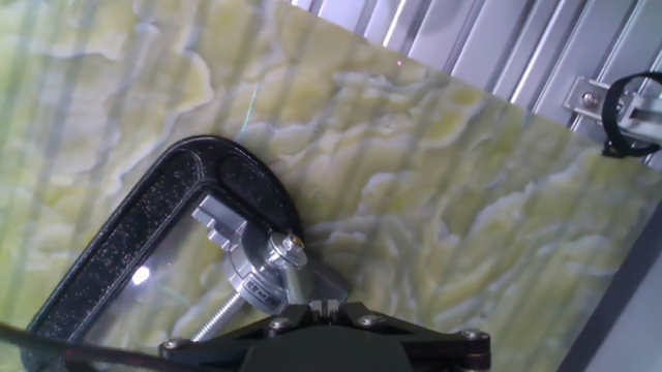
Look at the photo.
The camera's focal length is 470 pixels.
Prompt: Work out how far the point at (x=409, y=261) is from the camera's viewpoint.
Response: 16.6 inches

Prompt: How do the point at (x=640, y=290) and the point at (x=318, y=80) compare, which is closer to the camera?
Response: The point at (x=318, y=80)

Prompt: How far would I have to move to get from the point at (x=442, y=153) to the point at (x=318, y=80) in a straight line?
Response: 4.8 inches

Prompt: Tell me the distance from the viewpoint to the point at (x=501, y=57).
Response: 15.0 inches

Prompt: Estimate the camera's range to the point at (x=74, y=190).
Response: 15.3 inches

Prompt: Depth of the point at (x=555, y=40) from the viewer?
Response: 15.0 inches

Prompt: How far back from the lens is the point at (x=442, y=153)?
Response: 15.6 inches

